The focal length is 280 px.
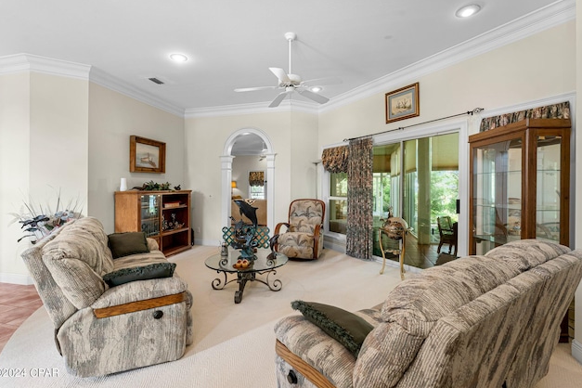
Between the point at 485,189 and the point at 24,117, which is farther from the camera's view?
the point at 24,117

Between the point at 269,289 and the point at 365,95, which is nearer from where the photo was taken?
the point at 269,289

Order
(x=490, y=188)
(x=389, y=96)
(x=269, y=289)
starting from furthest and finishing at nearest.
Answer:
(x=389, y=96), (x=269, y=289), (x=490, y=188)

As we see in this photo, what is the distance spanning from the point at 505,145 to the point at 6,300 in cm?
554

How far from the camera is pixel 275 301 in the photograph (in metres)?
3.15

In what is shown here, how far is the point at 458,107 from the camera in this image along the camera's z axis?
11.4 feet

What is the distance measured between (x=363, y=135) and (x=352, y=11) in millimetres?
2358

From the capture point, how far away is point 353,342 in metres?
1.16

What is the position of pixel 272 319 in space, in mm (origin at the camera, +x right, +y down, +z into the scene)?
(-183, 1236, 2714)

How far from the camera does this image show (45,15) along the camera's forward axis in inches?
107

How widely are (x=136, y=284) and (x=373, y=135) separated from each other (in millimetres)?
3989

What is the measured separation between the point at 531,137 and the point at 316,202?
134 inches

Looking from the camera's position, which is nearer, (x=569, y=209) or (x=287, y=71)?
(x=569, y=209)

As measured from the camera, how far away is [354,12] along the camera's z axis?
2.71 meters

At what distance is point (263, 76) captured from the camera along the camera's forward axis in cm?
425

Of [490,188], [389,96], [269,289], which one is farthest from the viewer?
[389,96]

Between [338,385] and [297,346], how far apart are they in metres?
0.27

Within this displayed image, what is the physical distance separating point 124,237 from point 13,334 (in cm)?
123

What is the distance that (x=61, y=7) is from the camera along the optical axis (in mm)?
2624

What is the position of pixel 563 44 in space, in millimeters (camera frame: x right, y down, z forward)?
(2574, -1414, 2611)

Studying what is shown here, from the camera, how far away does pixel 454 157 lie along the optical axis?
3.70 metres

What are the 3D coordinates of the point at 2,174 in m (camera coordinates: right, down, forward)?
(-3.82, -0.26, 3.62)

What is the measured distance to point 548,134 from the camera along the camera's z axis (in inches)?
94.1
